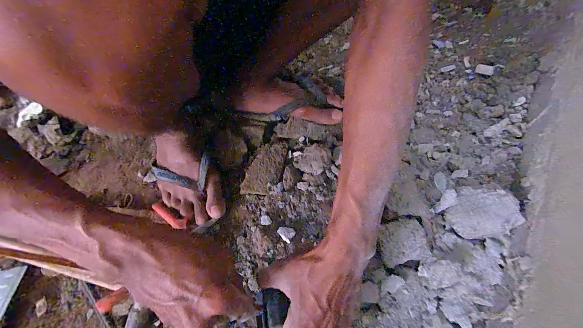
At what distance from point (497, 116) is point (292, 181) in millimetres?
396

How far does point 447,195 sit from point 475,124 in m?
0.19

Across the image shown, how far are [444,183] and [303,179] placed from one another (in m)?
0.22

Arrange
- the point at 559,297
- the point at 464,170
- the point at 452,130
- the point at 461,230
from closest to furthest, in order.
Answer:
the point at 559,297 → the point at 461,230 → the point at 464,170 → the point at 452,130

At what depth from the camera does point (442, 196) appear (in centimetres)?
35.5

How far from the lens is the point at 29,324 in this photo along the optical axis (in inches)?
13.33

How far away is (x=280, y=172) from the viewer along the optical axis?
1.472 feet

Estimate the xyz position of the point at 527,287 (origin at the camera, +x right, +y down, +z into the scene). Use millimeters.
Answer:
(242, 127, 252)

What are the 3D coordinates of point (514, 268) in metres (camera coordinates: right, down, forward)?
(0.252, 0.118, 0.277)

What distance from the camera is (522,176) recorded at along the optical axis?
346 mm

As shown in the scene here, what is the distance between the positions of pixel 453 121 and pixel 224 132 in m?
0.45

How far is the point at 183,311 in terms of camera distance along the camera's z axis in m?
0.20

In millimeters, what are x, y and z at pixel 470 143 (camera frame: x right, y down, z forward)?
(311, -36, 426)

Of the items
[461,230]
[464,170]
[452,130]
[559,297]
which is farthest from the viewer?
[452,130]

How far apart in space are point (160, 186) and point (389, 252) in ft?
1.25

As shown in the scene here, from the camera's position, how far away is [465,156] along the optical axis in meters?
0.41

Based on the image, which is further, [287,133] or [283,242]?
[287,133]

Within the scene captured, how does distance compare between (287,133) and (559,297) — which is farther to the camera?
(287,133)

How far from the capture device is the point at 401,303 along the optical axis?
1.013ft

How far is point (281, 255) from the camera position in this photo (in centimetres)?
36.1

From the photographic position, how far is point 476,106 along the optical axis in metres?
0.49

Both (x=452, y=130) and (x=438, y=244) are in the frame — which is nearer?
(x=438, y=244)

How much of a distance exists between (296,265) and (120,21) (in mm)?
444
